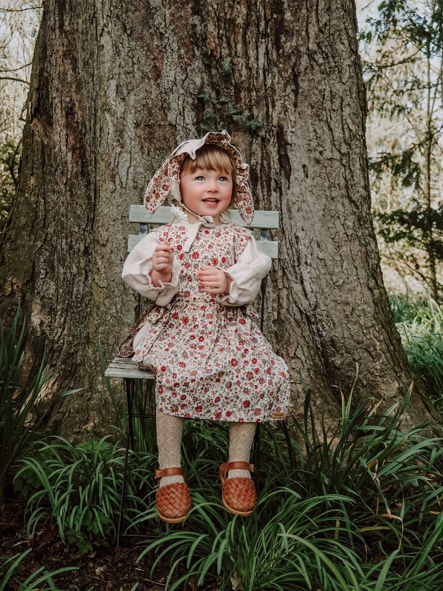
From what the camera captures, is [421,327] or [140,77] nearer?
[140,77]

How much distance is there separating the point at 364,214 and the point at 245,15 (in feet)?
4.11

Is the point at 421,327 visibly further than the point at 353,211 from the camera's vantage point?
Yes

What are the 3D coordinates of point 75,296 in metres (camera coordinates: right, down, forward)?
(-0.84, 0.00, 3.20)

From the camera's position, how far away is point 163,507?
2.12 metres

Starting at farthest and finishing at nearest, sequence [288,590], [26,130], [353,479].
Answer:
[26,130] → [353,479] → [288,590]

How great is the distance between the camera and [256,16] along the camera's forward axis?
2932 mm

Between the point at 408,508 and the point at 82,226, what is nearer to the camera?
the point at 408,508

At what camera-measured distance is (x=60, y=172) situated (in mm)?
3254

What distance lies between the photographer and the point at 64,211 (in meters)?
3.27

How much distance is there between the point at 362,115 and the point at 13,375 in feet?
7.73

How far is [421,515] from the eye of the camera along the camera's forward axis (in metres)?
2.29

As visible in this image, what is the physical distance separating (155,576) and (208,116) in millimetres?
2189

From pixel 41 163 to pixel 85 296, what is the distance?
2.99 feet

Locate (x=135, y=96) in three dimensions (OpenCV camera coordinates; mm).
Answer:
(-448, -1040, 2902)

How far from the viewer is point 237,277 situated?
233cm

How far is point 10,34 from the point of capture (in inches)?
254

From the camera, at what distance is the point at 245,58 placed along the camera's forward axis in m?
2.94

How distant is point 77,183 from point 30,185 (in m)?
0.43

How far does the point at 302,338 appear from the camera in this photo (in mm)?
3086

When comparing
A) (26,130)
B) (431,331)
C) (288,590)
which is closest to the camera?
(288,590)

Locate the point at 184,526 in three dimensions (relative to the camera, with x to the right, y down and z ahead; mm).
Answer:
(-159, 992, 2381)

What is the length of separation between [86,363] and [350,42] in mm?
2296
